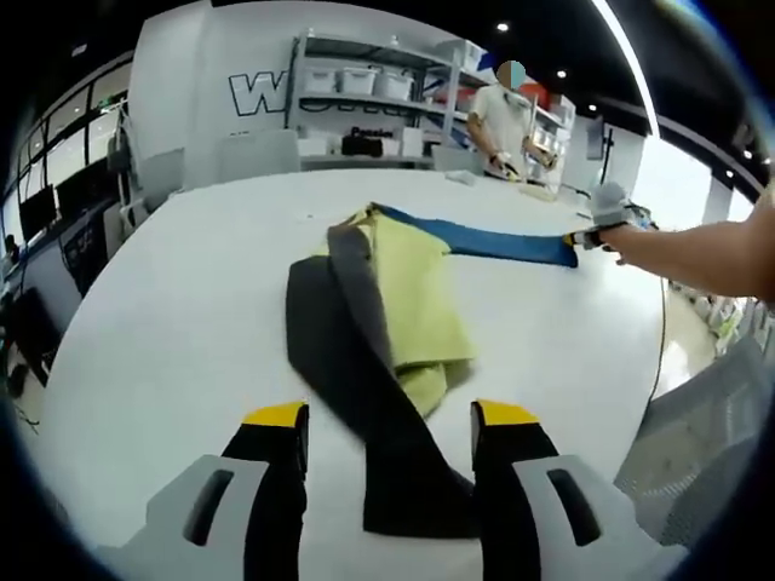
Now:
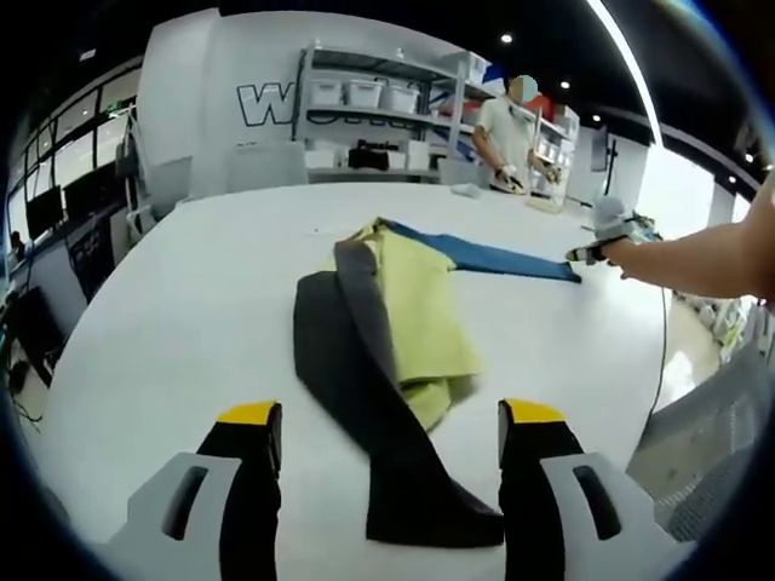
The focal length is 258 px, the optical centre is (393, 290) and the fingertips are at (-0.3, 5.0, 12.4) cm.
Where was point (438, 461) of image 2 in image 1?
[435, 448]
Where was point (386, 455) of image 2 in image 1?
[382, 442]
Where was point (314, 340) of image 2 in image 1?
[306, 326]
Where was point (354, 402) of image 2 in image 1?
[348, 388]
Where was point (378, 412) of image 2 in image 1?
[373, 397]
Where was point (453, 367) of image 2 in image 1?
[449, 351]
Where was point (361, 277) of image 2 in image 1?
[355, 262]
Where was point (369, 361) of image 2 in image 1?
[364, 346]
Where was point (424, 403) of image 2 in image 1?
[420, 388]
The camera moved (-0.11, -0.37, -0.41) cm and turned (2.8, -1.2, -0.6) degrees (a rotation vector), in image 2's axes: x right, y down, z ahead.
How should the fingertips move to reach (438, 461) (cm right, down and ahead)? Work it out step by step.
Match in image 1: (435, 448)
Lens distortion: too large to triangulate
Estimated depth ≈ 13.6 cm
Right of the camera ≈ 2.9 cm
Down from the camera ≈ 11.0 cm
From the fingertips = (right, down, depth) - fingertips = (2.9, 11.0, 13.6) - (-0.3, 5.0, 12.4) = (3.2, 6.0, 1.2) cm
Would the fingertips close on that exact spot? no
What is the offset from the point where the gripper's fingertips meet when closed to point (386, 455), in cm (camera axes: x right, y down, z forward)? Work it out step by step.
Match in image 1: (382, 442)
Lens distortion: too large to triangulate
Estimated depth ≈ 14.4 cm
Right of the camera ≈ -0.4 cm
Down from the camera ≈ 10.9 cm
From the fingertips = (right, down, depth) - fingertips = (-0.4, 10.9, 14.4) - (-0.3, 5.0, 12.4) = (-0.1, 5.9, 2.0) cm
Would the fingertips close on that exact spot? no
